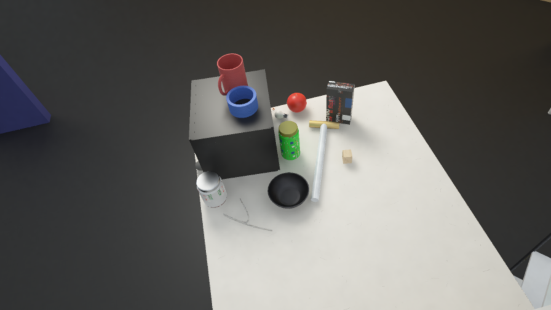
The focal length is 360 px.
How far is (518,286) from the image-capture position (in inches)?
37.43

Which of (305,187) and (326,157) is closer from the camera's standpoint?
(305,187)

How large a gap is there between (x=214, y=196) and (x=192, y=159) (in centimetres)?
106.7

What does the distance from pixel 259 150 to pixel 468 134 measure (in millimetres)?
1469

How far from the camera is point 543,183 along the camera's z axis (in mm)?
1830

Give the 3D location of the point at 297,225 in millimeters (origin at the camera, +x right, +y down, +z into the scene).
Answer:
(67, 218, 1121)

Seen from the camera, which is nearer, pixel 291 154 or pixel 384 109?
pixel 291 154

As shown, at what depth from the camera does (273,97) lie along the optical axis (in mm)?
2408

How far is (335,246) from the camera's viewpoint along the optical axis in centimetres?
106.7

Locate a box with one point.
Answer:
(339, 102)

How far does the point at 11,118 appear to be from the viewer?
2380 mm

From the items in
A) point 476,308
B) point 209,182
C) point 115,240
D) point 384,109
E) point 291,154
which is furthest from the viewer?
point 115,240

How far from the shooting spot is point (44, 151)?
7.586 ft

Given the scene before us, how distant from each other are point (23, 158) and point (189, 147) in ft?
3.537

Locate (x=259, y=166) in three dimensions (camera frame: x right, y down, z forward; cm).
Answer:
(-5.3, 4.0, 122.4)

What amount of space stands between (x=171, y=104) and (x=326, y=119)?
1.435 m

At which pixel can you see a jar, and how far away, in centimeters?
[289, 140], 118.5 centimeters

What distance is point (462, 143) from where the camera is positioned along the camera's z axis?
2.029 m

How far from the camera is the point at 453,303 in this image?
942 millimetres
